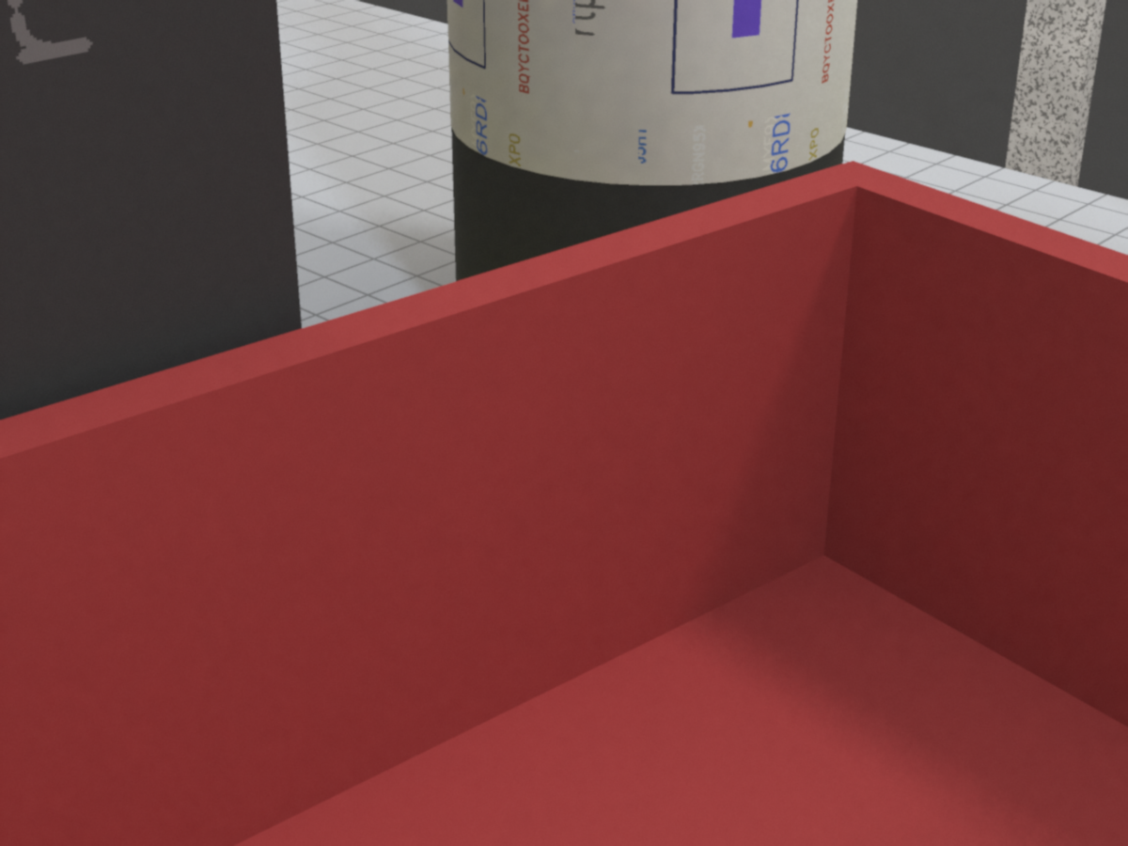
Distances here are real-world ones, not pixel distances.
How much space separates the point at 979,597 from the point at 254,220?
0.11 meters

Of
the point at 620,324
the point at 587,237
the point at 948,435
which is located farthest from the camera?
the point at 587,237

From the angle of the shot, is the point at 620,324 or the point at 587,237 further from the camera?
the point at 587,237

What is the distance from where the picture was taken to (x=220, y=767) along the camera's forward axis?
0.19m

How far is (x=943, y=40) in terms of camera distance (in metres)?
3.90

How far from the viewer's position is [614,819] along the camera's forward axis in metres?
0.20

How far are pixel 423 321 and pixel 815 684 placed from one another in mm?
78

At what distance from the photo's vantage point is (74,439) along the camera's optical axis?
164 mm

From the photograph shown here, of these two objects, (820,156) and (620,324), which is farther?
(820,156)

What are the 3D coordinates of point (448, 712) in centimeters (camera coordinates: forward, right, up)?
(21.4, -1.5, -3.7)

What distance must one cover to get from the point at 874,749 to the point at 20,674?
4.16 inches

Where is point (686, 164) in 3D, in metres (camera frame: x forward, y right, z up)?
(0.290, 0.021, 0.045)

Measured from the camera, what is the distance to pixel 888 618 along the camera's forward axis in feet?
0.79

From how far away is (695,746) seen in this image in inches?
8.44

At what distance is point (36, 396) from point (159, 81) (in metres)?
0.04

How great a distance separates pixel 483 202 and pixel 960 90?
3416 mm

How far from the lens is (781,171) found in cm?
29.8

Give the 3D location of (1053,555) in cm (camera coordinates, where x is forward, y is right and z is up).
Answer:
(22.0, 6.4, -1.7)

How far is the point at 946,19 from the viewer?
13.367 feet

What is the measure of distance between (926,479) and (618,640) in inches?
1.90

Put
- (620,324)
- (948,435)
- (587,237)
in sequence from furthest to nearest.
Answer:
(587,237)
(948,435)
(620,324)

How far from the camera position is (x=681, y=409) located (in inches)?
8.70

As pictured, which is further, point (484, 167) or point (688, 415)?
point (484, 167)
